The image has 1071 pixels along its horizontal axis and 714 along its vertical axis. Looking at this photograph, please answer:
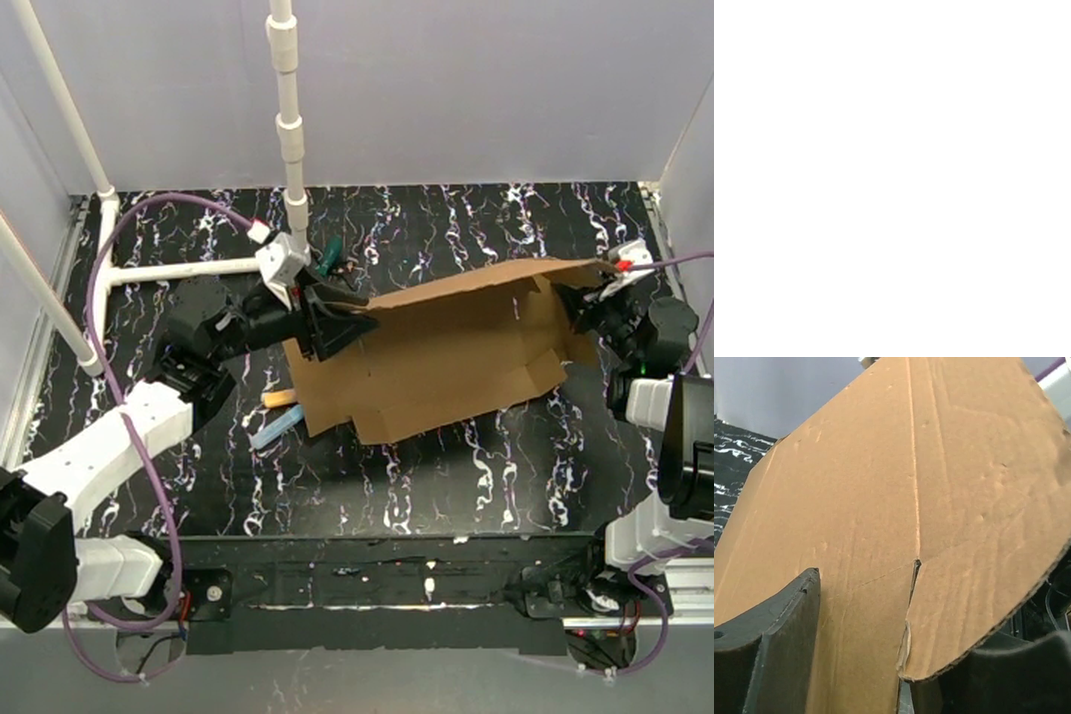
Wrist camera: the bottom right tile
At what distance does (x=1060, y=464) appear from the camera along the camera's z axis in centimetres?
9.0

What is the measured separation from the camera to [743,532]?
0.270m

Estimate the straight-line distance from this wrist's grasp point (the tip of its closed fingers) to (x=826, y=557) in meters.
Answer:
0.019

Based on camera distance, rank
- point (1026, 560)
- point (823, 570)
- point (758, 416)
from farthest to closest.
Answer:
point (758, 416) > point (823, 570) > point (1026, 560)

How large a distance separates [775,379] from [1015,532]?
0.749 meters

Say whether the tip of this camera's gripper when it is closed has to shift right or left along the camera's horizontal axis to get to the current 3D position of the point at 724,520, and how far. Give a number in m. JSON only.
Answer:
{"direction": "left", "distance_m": 0.269}

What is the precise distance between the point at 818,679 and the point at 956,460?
97mm

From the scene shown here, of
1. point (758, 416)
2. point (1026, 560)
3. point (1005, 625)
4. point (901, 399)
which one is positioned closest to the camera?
point (1026, 560)

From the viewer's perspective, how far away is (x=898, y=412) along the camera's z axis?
0.589 feet

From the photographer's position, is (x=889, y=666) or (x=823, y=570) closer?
(x=889, y=666)

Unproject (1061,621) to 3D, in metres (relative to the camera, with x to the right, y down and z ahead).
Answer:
(0.266, 0.137, 0.530)

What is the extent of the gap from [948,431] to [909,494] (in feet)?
0.102

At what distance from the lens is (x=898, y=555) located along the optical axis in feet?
0.390

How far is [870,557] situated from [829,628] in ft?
0.107

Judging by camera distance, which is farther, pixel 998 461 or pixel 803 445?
pixel 803 445

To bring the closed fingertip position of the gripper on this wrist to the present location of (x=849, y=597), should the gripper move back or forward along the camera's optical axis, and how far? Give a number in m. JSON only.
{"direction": "back", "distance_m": 0.022}

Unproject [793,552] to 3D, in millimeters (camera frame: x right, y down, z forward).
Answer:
(-57, 10, 181)

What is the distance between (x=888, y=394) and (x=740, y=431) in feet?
2.159

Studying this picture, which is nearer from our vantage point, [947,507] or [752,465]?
[947,507]

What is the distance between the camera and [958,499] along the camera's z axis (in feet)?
0.363

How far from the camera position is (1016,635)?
50.4 cm

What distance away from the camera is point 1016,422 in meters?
0.111

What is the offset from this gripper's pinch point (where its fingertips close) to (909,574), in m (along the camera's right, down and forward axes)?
(0.022, -0.006, -0.039)

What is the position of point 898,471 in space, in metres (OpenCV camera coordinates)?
(0.003, -0.029, 0.148)

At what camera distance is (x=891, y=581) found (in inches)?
4.50

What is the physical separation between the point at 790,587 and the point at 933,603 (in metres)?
0.052

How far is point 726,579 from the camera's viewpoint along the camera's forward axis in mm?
237
